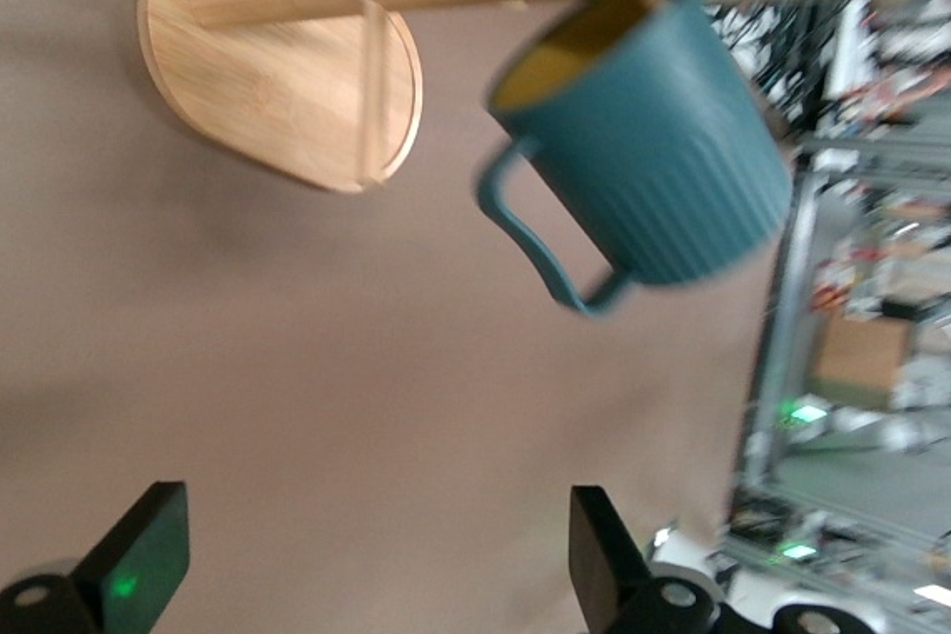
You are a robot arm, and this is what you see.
[request] how far left right up down to get on the cup
No need to be exact. Answer in a sentence.
[reply] Centering the claw on the cup means moving it 3 inches right and 4 inches up.
[request] sideways move needed to align with the handle @ 604,296? No need to be exact. Answer in a sentence.
[reply] Compared with the fingertips, the handle @ 604,296 sits off to the side by 3 inches right.
[request] How should the TCP move vertically in its camera image, up or down, to point straight at the handle @ 604,296? Answer in a sentence.
[reply] In image space, the end effector points at the handle @ 604,296 after moving up.
[request] Would the cup remain out ahead of the end effector after it moves 3.3 inches forward?
[reply] no
[request] remaining fingertip advance to the handle @ 604,296? No need to be exact. Answer in a sentence.
[reply] The handle @ 604,296 lies ahead of the gripper tips, along the gripper axis, by 4 inches.
